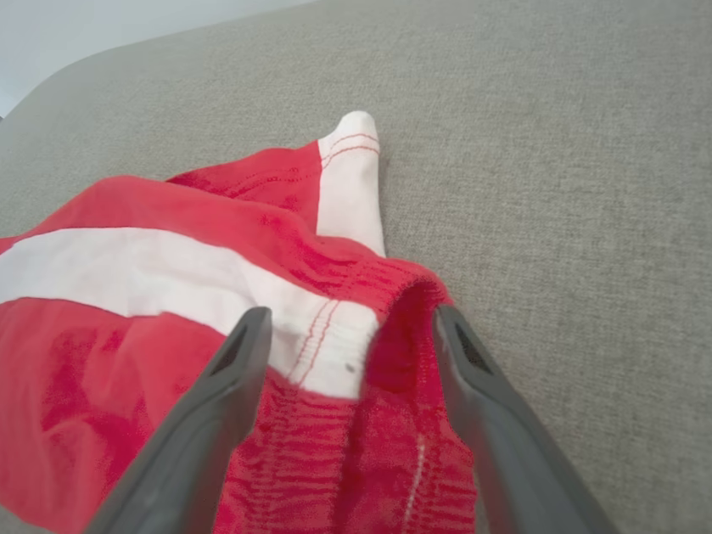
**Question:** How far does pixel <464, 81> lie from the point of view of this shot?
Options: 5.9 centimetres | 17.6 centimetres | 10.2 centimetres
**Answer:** 17.6 centimetres

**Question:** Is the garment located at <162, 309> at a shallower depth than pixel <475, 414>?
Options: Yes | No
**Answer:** No

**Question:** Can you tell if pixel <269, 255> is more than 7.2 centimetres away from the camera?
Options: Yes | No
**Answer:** Yes

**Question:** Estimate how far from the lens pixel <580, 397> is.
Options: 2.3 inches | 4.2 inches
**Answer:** 4.2 inches

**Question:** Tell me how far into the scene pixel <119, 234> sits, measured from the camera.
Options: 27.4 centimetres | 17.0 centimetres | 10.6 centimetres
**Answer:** 17.0 centimetres

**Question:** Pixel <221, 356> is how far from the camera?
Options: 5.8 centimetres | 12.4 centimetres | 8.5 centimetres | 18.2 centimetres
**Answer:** 8.5 centimetres

